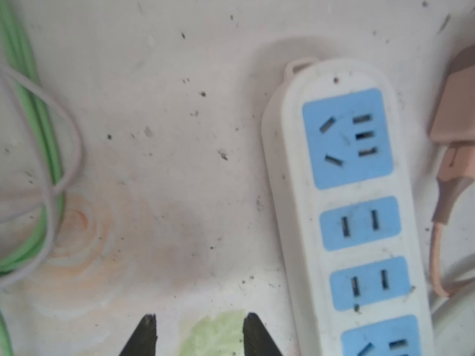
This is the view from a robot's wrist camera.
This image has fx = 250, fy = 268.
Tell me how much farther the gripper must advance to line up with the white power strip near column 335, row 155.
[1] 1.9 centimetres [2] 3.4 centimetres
[2]
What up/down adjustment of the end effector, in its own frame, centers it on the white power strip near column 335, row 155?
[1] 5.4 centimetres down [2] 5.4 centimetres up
[2]
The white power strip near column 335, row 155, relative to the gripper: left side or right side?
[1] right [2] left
[1]
